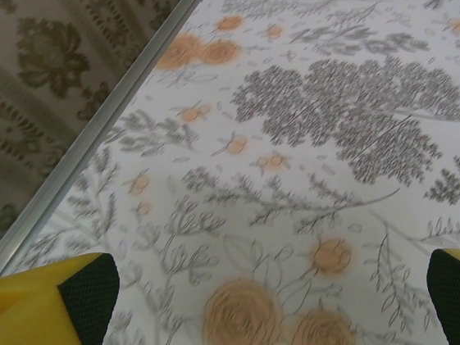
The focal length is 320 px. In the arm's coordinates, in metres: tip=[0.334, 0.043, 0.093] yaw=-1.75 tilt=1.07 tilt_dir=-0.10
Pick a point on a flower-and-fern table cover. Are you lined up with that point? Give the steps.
Flower-and-fern table cover: at (323, 133)
Where the gripper would land if lowered vertically: (292, 308)
Error right in the picture ≈ 0.026 m
Error up in the picture ≈ 0.103 m
Picture right, in the arm's axes = (cos(yaw), sin(yaw)) = (cos(-1.75), sin(-1.75)) = (-0.178, -0.984)
Picture up, in the arm's axes = (-sin(yaw), cos(yaw)) = (0.984, -0.178)
Move = error right × picture right + error up × picture up = 0.026 × (-0.178, -0.984) + 0.103 × (0.984, -0.178) = (0.097, -0.044) m
Target = tip + move = (0.334, 0.043) + (0.097, -0.044) = (0.431, -0.001) m
Distance to move = √(0.097² + (-0.044)²) = 0.107 m
Lined up (within 0.02 m)? 0.107 ≥ 0.02, so no
